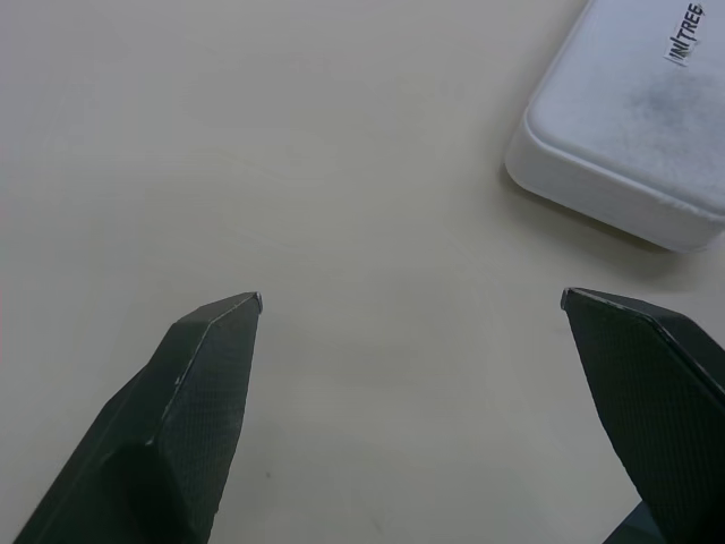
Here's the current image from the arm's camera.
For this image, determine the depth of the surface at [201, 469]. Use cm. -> 6.5
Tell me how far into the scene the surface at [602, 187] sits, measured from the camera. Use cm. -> 14.6
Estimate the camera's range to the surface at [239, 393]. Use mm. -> 84
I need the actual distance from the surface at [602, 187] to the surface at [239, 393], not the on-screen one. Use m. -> 0.130
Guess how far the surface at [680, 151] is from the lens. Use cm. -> 14.2
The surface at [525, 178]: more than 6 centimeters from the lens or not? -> Yes.
